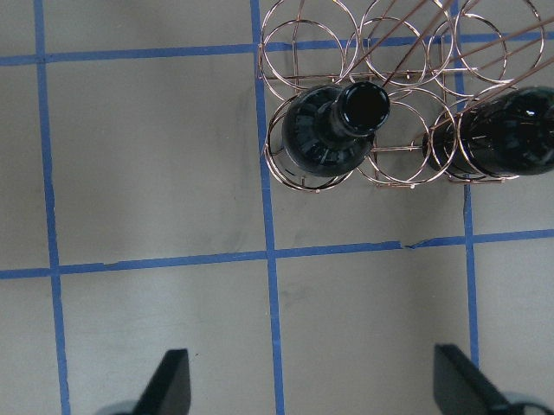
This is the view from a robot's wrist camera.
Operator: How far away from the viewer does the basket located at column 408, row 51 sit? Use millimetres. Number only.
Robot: 470
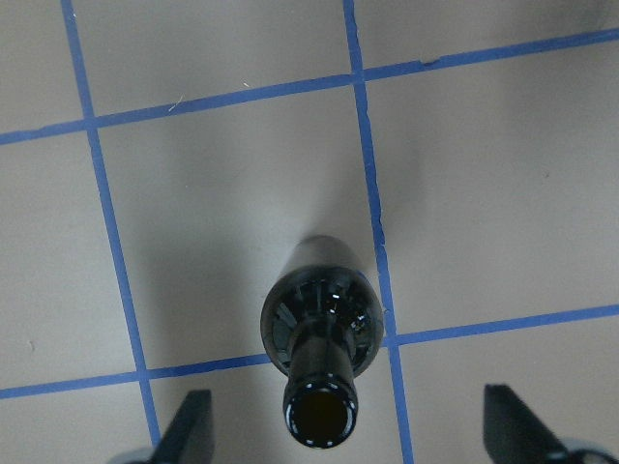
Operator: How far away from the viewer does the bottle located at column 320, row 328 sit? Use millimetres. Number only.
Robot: 224
